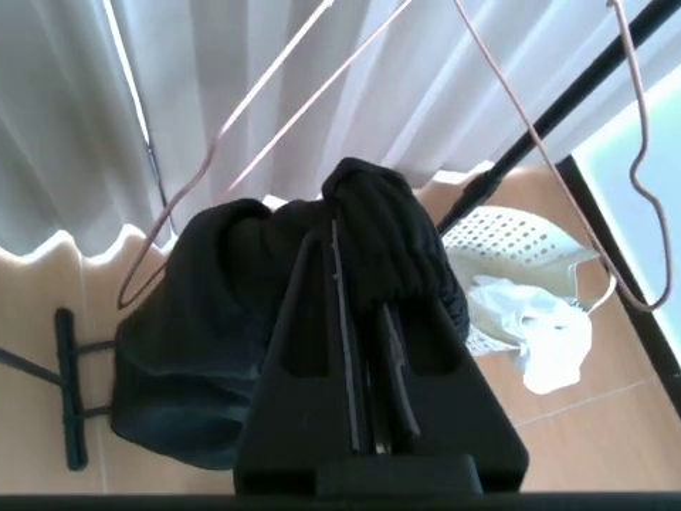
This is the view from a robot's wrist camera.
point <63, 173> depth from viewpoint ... 921 mm.
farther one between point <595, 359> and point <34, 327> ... Point <595, 359>.
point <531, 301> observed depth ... 1147 mm.
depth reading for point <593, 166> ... 1638 mm.
